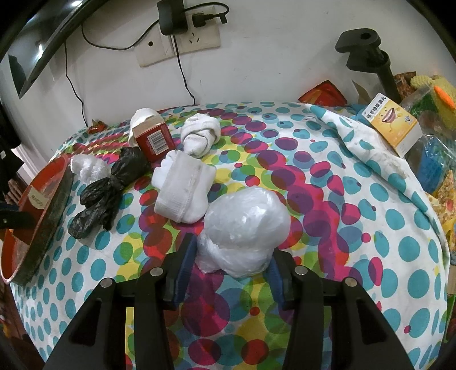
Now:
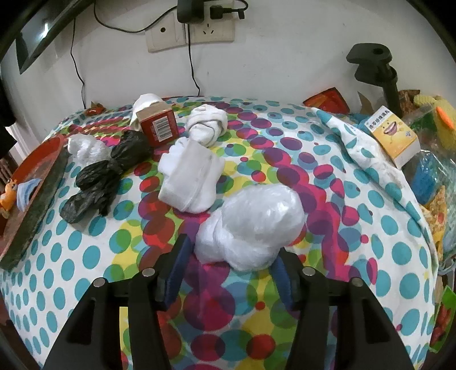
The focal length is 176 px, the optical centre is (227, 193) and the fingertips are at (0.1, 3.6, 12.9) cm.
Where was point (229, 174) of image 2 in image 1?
[224, 182]
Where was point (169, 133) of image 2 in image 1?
[165, 146]
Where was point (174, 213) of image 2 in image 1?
[171, 225]
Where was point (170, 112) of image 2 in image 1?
[164, 125]
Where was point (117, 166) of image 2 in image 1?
[117, 182]
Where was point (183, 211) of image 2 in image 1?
[178, 222]
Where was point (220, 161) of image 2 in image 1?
[210, 170]
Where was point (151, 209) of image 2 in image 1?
[150, 221]
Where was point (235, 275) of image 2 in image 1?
[235, 280]
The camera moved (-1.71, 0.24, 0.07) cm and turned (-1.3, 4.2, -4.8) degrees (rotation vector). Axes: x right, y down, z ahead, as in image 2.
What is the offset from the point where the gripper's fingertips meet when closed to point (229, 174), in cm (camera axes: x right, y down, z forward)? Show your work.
Same point in image 1: (224, 182)
Lens distortion: small
Corrected for the turn = (224, 182) rotated by (1.3, -4.2, 4.8) degrees = (212, 177)
Parallax in x = 212 − 229 = -17 px
Pixels from centre = 212 − 227 = -15 px
Depth = (focal length × move right − pixels from centre × move ahead) ÷ parallax = (176 × (-1.71) − (-15) × 0.07) ÷ (-17) = (-300.96 − (-1.05)) ÷ (-17) = -299.91 ÷ (-17) = 17.6 cm
Right of the camera = (x − centre x) × depth ÷ focal length = (229 − 227) × 17.6 ÷ 176 = 0.2 cm
Down from the camera = (y − centre y) × depth ÷ focal length = (174 − 193) × 17.6 ÷ 176 = -1.9 cm
Offset = (right, down, depth) − fingertips = (0.2, -1.9, 17.6) − (0.1, 3.6, 12.9) = (0.1, -5.5, 4.7) cm
Would the fingertips close on that exact spot? no
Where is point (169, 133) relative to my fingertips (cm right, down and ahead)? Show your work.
Same point in image 1: (165, 146)
Lens distortion: small
Corrected for the turn = (165, 146) rotated by (1.3, -4.2, 4.8) degrees = (154, 135)
Parallax in x = 154 − 169 = -15 px
Pixels from centre = 154 − 227 = -73 px
Depth = (focal length × move right − pixels from centre × move ahead) ÷ parallax = (176 × (-1.71) − (-73) × 0.07) ÷ (-15) = (-300.96 − (-5.11)) ÷ (-15) = -295.85 ÷ (-15) = 19.7 cm
Right of the camera ≈ -7.1 cm
Down from the camera ≈ -7.2 cm
Offset = (right, down, depth) − fingertips = (-7.1, -7.2, 19.7) − (0.1, 3.6, 12.9) = (-7.2, -10.8, 6.8) cm
Would the fingertips close on that exact spot? no
